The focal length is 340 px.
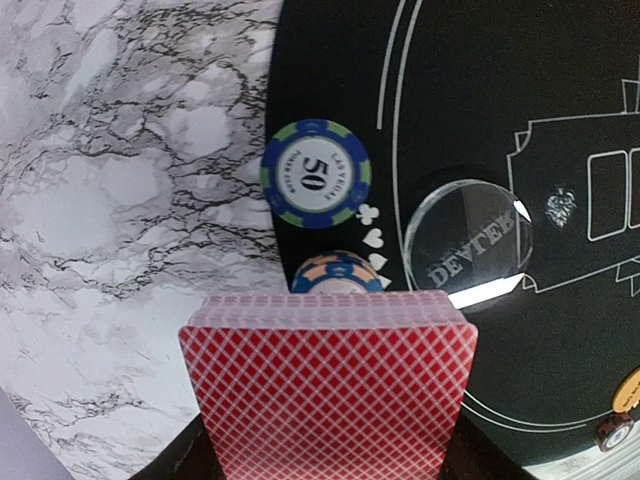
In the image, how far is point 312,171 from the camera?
0.12 metres

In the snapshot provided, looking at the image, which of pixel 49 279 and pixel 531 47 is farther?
pixel 49 279

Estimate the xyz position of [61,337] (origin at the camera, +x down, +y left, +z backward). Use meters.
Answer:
(0.059, 0.173, -0.168)

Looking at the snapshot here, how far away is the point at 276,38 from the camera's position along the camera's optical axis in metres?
0.12

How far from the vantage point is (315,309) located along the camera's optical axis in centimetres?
7.1

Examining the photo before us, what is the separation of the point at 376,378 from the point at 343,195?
71mm

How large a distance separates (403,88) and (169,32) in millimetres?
104

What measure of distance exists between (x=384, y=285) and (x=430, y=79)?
0.09 m

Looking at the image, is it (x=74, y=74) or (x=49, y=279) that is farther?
(x=49, y=279)

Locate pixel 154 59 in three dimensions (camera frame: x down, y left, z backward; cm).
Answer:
(-8.2, 7.6, -12.0)

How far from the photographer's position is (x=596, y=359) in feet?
0.56

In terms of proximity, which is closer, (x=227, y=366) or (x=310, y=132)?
(x=227, y=366)

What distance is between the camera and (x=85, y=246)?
0.15m

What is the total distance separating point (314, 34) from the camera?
116mm

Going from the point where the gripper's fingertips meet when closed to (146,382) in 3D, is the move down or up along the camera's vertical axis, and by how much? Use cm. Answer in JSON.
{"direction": "down", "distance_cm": 3.0}

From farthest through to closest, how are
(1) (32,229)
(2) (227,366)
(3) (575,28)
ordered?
(1) (32,229)
(3) (575,28)
(2) (227,366)

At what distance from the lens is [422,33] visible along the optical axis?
0.12 meters

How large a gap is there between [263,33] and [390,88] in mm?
57

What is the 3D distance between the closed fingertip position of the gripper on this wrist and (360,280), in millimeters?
57

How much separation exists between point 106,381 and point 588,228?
303 mm

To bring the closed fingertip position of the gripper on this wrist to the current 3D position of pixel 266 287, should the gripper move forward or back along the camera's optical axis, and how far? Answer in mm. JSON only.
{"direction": "forward", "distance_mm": 61}

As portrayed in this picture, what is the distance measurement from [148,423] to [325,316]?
0.20 metres

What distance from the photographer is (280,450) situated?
0.07 m

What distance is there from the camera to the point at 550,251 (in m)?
0.15

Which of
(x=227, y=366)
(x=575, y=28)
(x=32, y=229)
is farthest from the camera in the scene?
(x=32, y=229)

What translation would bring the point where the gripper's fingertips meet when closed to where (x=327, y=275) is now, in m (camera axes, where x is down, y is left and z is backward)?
(-0.042, 0.000, -0.038)

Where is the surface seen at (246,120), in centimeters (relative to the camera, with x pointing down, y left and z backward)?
(-5.2, 3.3, -13.0)
